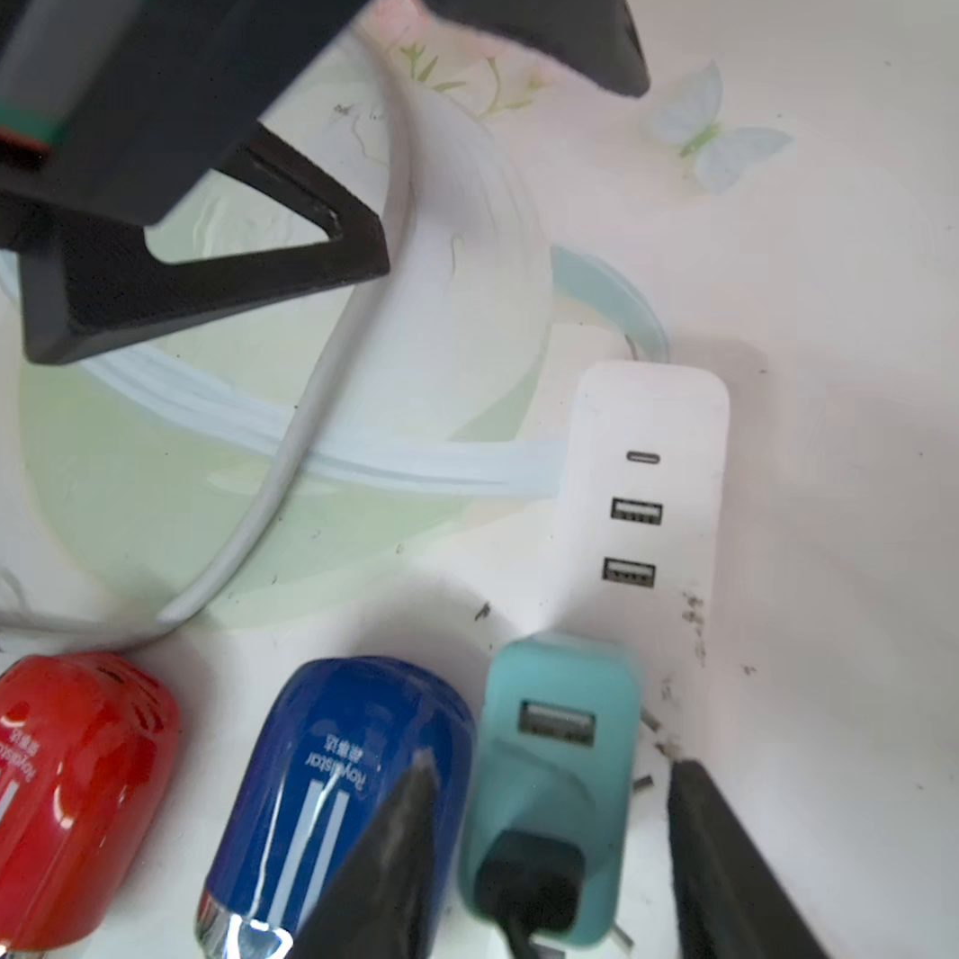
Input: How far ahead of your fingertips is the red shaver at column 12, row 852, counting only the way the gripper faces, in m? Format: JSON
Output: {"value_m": 0.027}
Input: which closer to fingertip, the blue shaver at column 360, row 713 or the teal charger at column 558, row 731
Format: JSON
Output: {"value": "teal charger"}
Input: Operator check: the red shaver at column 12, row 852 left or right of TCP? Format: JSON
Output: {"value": "left"}
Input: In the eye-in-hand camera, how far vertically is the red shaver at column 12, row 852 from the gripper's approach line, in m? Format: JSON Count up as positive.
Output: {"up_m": -0.061}
